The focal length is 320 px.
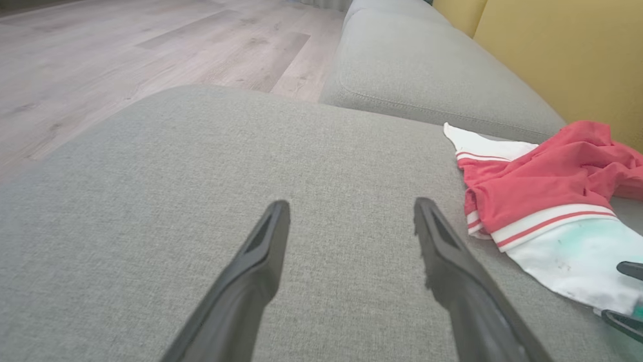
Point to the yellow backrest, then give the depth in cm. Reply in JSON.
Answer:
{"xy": [615, 31], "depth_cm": 61.1}

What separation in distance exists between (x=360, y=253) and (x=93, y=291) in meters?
0.168

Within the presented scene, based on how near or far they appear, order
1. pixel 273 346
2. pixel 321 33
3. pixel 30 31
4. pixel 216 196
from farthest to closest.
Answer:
pixel 321 33 → pixel 30 31 → pixel 216 196 → pixel 273 346

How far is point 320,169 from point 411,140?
14.4 cm

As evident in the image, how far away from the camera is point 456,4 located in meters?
1.741

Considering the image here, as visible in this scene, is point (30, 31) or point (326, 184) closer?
point (326, 184)

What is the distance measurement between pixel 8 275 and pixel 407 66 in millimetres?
706

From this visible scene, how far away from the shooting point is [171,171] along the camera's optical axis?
28.5cm

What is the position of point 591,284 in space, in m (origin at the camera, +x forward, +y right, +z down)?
(0.212, 0.201, 0.078)

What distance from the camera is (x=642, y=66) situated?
53.4 cm

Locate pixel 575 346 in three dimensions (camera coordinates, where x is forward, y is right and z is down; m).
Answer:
(0.187, 0.167, 0.109)

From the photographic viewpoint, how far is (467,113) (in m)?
0.604

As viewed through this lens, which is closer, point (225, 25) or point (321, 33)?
point (225, 25)

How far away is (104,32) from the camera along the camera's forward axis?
1.667m

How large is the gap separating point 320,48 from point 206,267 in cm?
205.5

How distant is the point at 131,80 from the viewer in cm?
126.9

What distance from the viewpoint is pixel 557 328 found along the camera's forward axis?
196 mm

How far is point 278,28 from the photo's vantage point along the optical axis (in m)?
2.296
